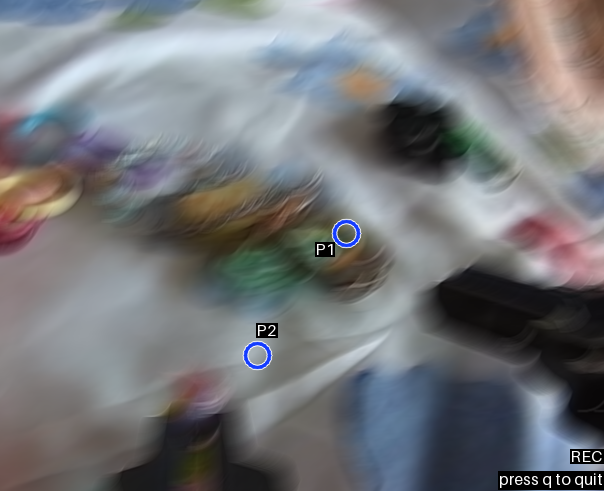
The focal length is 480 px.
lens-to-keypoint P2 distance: 20.5 cm.
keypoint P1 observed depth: 26.8 cm.
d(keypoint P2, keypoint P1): 9.3 cm.
